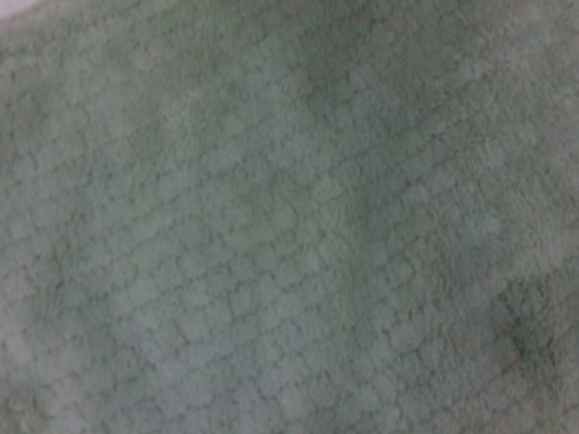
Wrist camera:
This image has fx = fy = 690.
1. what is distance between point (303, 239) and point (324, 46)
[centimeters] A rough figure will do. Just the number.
7
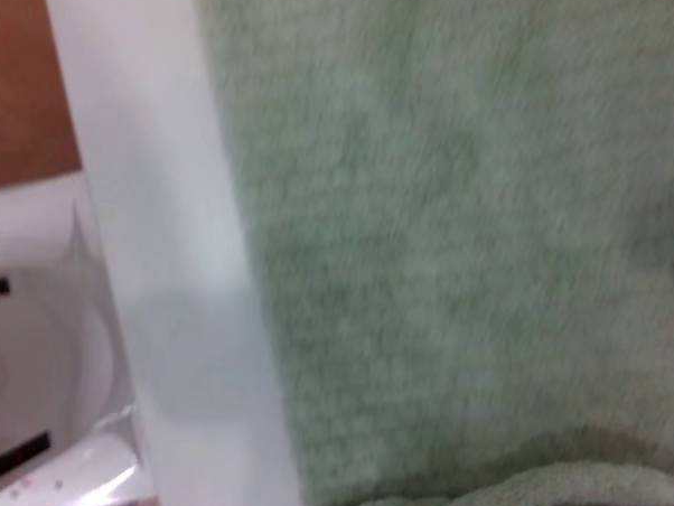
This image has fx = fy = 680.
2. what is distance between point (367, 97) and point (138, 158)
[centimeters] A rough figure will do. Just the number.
8
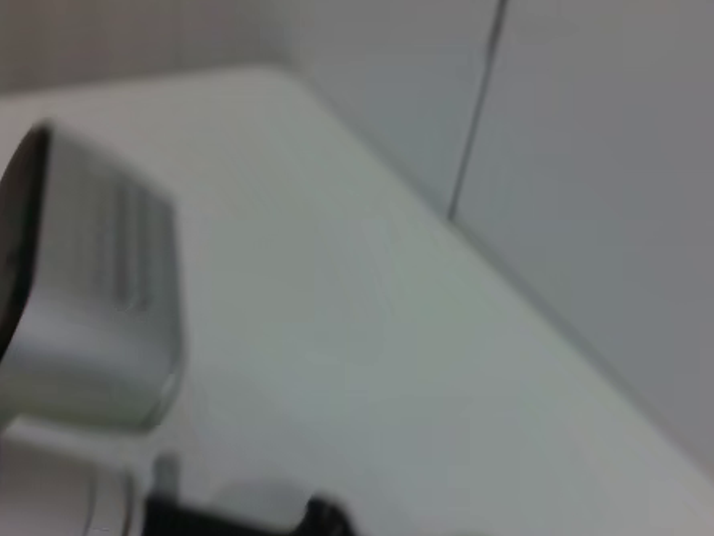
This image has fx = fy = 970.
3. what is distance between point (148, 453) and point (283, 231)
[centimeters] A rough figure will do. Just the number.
18
